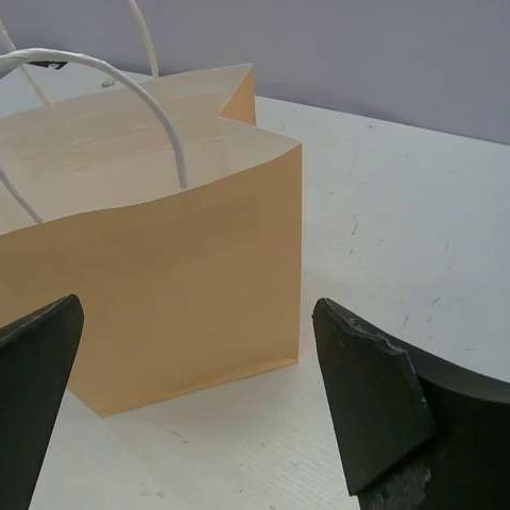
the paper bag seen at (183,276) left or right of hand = Left
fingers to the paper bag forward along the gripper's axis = 8 cm
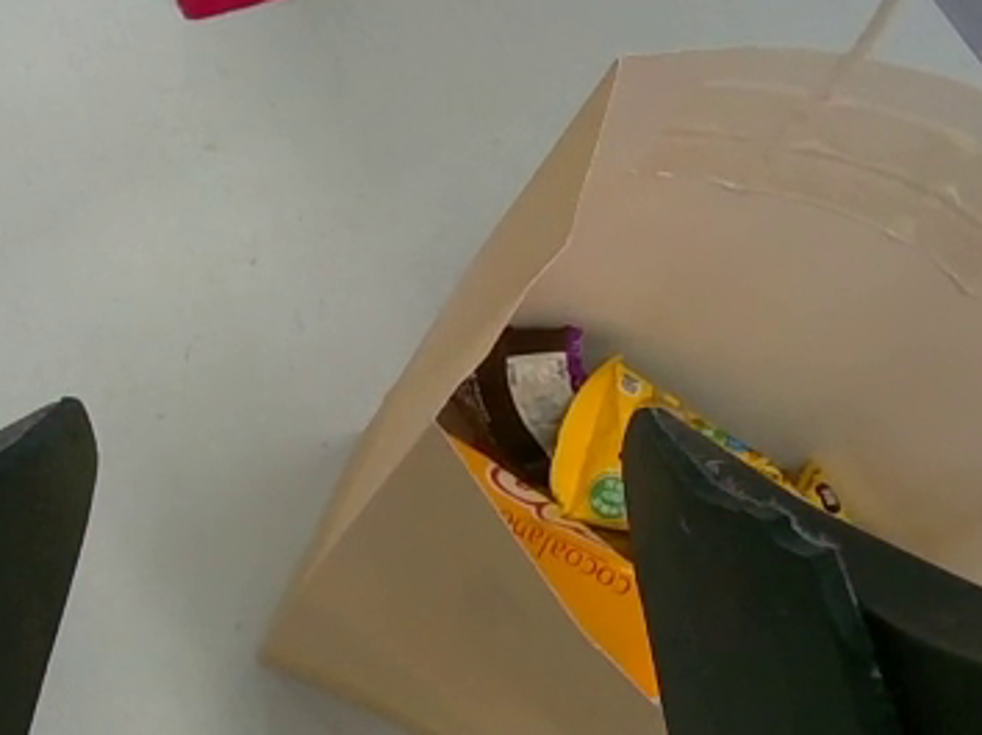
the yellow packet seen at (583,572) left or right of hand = Right
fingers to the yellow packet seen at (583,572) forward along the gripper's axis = 5 cm
